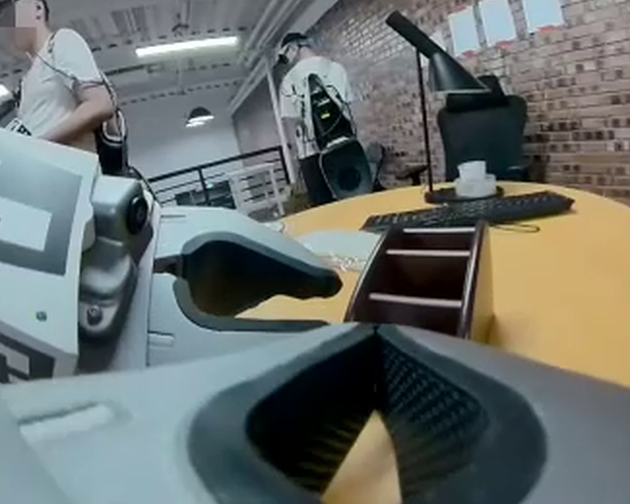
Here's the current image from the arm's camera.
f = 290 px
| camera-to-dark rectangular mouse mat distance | Not in the image. |
